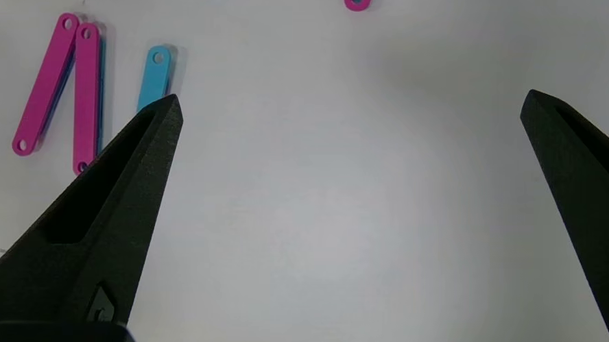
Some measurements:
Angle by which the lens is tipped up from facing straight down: 13 degrees
